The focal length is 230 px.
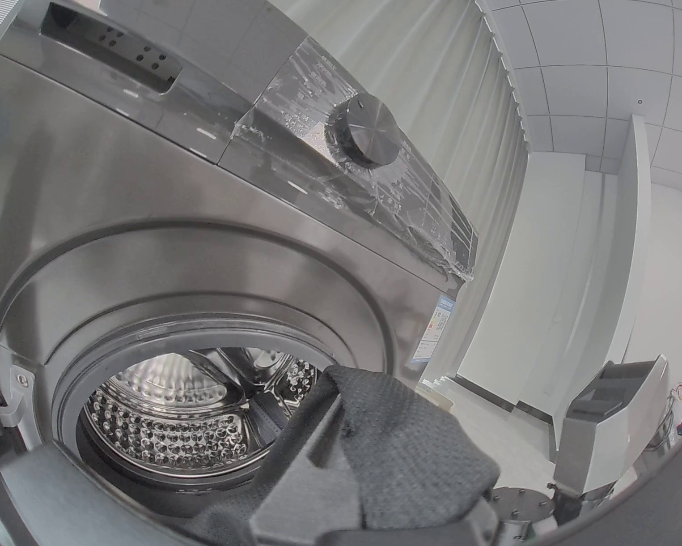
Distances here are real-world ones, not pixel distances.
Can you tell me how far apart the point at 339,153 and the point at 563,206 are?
279.3cm

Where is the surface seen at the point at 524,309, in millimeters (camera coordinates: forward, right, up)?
(1794, 1722, -375)

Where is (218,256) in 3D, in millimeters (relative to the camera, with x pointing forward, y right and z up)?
(159, -88, 11)

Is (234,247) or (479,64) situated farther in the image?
(479,64)

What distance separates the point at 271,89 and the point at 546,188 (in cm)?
291.9

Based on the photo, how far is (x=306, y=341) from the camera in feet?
0.684

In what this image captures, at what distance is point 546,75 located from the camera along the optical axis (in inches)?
42.04

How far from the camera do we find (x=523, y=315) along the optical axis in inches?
70.48

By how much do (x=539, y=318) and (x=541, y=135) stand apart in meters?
2.000

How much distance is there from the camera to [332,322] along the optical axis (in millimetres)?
241

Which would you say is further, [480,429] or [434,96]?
[480,429]

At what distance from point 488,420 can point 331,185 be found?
7.054 ft

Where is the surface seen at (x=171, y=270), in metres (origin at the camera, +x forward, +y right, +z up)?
(0.143, -0.117, 0.001)

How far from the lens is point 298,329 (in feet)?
0.689

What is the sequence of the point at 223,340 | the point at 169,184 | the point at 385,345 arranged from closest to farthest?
the point at 169,184 < the point at 223,340 < the point at 385,345

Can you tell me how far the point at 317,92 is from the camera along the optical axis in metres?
0.135

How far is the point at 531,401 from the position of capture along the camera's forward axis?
1630 millimetres

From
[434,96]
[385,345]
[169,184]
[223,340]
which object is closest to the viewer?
[169,184]

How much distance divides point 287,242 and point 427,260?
0.571 ft

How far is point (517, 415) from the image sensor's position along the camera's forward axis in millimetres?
1608

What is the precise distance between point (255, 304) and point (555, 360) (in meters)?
2.602

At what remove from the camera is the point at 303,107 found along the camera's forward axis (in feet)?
0.432

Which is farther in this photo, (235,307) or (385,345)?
(385,345)
